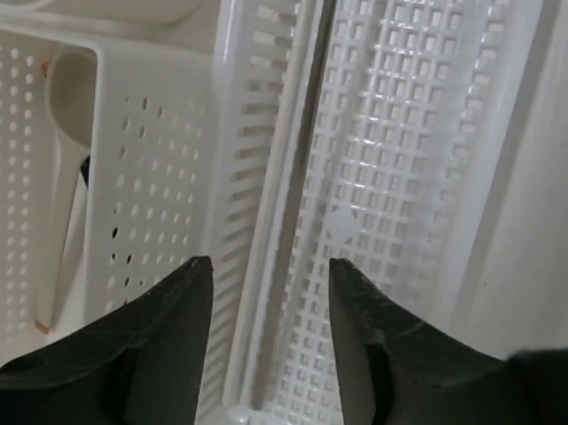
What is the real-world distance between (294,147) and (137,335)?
5.92 inches

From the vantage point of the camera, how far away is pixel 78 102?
0.240 metres

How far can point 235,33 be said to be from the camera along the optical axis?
192 millimetres

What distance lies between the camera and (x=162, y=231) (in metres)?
0.189

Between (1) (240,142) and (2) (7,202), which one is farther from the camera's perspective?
(2) (7,202)

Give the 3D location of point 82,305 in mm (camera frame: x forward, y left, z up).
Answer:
(162, 64, -30)

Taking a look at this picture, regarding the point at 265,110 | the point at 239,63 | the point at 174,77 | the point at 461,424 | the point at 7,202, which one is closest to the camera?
the point at 461,424

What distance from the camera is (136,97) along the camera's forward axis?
0.158 metres

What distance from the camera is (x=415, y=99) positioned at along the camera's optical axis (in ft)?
0.670

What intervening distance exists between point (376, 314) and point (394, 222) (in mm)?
125

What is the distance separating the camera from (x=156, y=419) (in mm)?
91

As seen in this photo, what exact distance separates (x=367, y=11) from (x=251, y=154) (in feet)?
0.249

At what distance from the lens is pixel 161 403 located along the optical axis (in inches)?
3.70

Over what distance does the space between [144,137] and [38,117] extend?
0.135 meters

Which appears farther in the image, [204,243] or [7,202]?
[7,202]

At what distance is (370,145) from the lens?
21.5 centimetres

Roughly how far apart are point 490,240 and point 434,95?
0.063 meters

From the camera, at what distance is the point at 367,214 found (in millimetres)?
222

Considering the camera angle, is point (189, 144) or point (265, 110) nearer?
point (189, 144)

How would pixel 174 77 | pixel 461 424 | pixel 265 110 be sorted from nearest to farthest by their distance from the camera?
pixel 461 424 → pixel 174 77 → pixel 265 110

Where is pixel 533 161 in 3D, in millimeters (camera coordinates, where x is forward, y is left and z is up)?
(196, -96, 20)

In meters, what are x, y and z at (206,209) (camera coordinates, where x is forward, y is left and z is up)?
(0.210, 0.032, 0.001)
